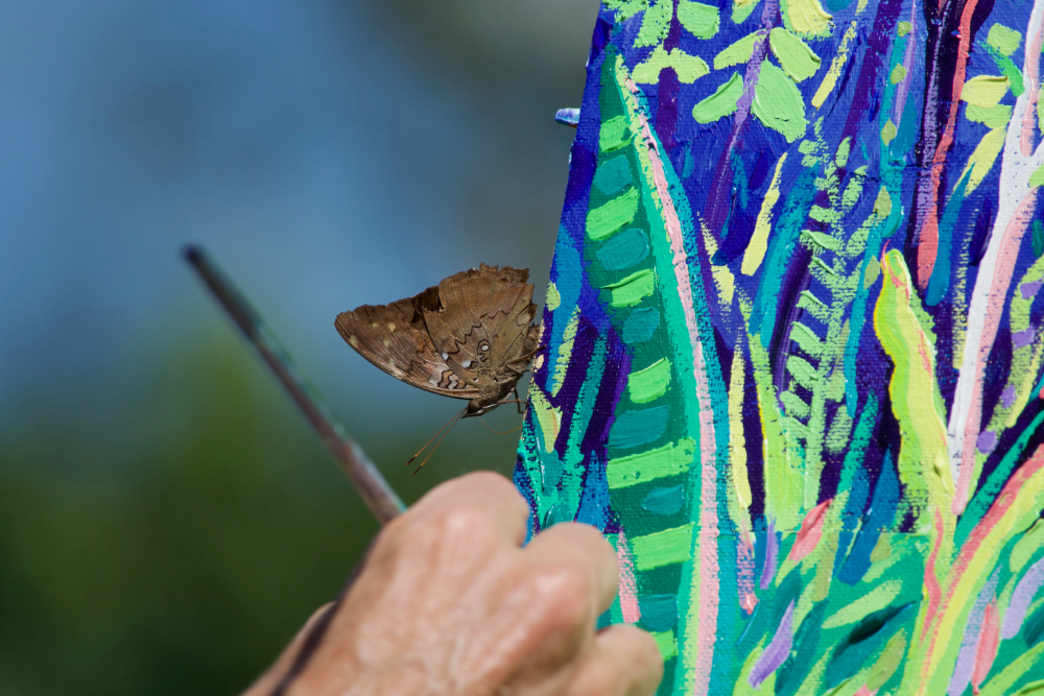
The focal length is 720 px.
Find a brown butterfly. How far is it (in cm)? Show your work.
Position in the image: (454, 336)
Endpoints: (346, 340), (540, 328)
Size in pixels = √((540 - 346)² + (340 - 328)²) = 194 px
True size ≈ 4.5 cm
Depth = focal length · true size / size in pixels = 720 · 4.5 / 194 = 16.7 cm
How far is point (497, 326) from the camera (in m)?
0.17
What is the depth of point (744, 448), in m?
0.15
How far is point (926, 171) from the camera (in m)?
0.15
